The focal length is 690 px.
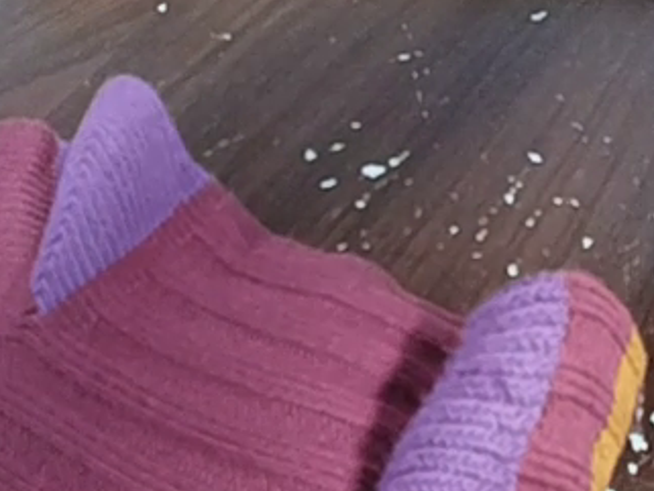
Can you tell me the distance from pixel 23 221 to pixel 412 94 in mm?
106

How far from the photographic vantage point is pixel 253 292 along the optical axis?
0.124 meters

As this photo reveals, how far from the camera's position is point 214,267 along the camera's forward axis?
0.419 feet

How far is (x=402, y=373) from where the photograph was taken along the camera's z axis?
11.6 cm

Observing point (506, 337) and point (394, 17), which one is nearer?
point (506, 337)

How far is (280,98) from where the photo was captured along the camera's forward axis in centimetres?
17.7

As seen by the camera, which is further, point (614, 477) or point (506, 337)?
point (614, 477)

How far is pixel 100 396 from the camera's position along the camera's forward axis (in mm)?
109

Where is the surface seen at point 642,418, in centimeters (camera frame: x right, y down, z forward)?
(6.5, 3.5, 12.8)

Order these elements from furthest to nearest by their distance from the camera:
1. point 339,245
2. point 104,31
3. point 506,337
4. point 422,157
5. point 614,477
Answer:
point 104,31 > point 422,157 > point 339,245 > point 614,477 > point 506,337

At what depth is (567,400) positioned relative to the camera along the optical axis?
3.52 inches

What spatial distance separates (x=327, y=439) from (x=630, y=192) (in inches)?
4.44

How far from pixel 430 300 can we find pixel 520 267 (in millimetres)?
24

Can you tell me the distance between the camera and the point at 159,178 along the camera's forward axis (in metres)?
0.135

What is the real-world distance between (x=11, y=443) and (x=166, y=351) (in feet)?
0.102

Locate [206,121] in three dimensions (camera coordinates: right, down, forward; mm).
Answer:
(-30, -31, 169)

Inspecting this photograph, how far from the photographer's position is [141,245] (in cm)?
12.9

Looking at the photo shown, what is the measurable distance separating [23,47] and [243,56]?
0.215 feet

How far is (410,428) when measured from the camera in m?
0.092

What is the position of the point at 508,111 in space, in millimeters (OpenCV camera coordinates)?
(49, -38, 184)

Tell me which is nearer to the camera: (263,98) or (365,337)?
(365,337)

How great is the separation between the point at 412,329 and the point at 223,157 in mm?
66

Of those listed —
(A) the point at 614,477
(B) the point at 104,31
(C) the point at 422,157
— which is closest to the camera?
(A) the point at 614,477
